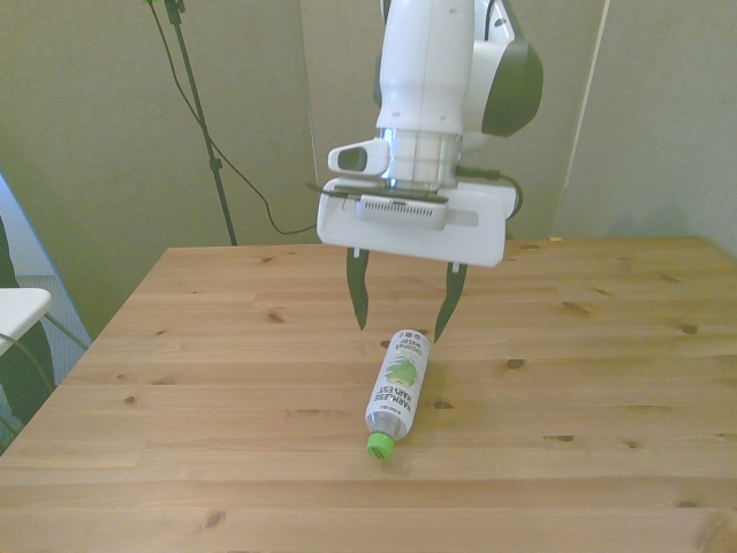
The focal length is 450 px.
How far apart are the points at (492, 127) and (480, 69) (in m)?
0.061
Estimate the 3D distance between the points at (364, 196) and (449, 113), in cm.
11.8
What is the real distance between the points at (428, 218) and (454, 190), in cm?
3.7
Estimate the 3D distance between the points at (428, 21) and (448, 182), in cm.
14.0
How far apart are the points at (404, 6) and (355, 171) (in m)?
0.149
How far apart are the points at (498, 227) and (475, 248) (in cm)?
3.0
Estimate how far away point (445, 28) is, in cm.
38.7
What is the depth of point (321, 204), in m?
0.479
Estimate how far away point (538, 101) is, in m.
0.483
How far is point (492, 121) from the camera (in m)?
0.489
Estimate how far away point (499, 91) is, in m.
0.468
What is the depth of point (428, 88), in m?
0.401
